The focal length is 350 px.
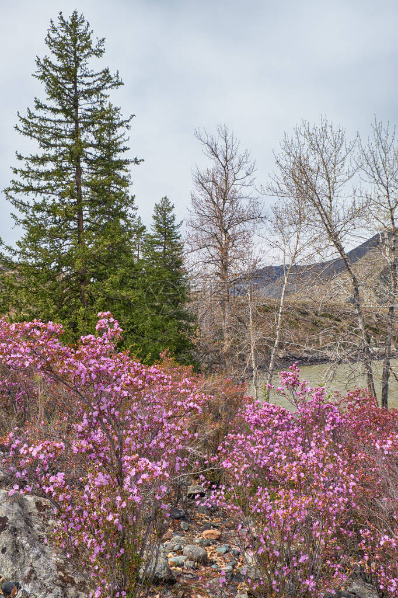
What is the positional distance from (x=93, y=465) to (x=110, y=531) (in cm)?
53

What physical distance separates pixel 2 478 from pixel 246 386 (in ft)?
19.6

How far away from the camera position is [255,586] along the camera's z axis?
302cm

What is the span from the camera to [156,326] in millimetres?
15180

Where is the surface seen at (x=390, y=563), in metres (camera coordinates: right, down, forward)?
(1.72, 2.38, 3.19)

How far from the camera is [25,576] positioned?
259 cm

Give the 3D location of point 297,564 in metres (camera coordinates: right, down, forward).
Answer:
(0.83, 2.23, 2.98)

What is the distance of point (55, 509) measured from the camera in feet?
10.8

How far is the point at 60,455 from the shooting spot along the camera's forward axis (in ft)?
13.9

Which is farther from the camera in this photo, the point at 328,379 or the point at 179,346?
the point at 179,346

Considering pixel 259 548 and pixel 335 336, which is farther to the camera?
pixel 335 336

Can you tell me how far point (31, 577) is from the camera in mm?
2574

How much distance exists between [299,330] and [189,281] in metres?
4.74

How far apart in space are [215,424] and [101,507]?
4.20m

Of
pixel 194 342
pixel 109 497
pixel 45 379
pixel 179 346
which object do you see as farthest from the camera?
pixel 179 346

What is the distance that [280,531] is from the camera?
2971mm

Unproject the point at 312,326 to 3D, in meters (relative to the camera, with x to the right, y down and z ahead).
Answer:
(4.54, 1.08, 14.14)

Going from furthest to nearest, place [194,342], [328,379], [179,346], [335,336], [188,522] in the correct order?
[179,346] → [194,342] → [335,336] → [328,379] → [188,522]

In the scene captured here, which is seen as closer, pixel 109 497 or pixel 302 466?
pixel 109 497

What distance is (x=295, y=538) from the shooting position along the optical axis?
10.1ft

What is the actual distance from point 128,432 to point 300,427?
232 centimetres

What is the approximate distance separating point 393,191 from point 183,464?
327 inches

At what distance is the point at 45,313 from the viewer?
1131 cm
